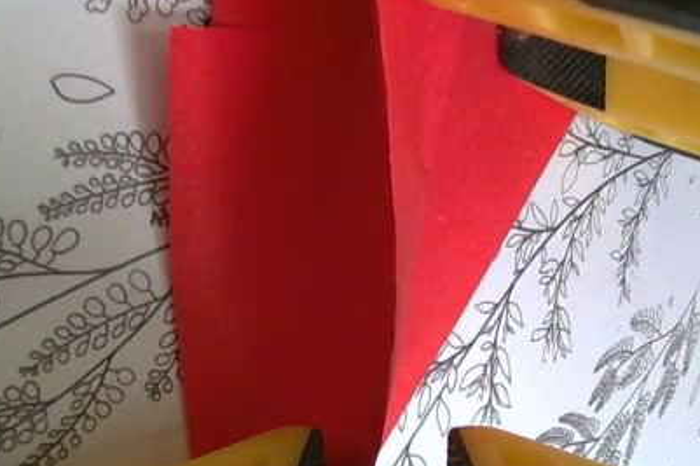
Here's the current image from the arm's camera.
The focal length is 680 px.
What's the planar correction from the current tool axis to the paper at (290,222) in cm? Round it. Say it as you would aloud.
one centimetre to the left, three centimetres up
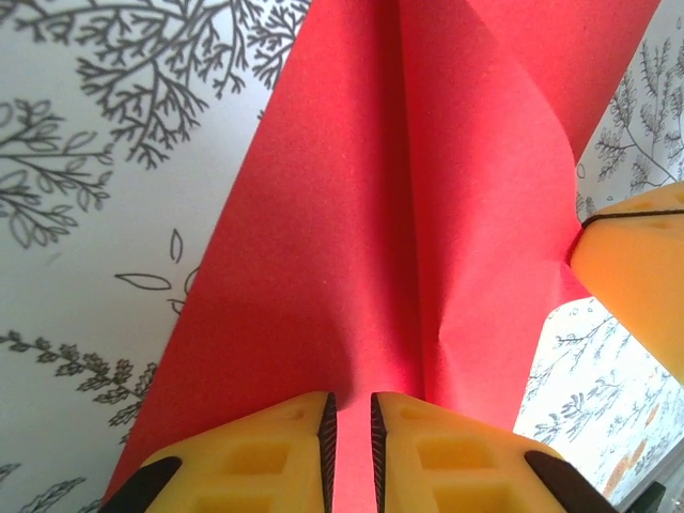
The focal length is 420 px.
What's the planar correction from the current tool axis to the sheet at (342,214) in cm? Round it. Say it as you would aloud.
zero centimetres to the left, four centimetres up
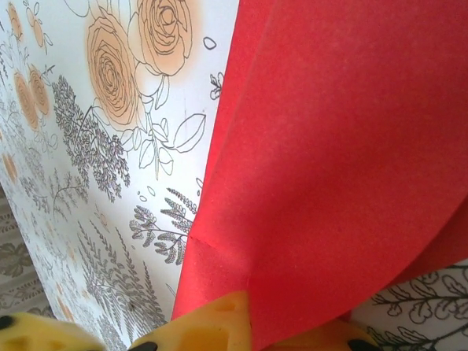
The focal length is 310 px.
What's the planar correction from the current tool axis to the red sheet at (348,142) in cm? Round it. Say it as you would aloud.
two centimetres to the right, six centimetres up
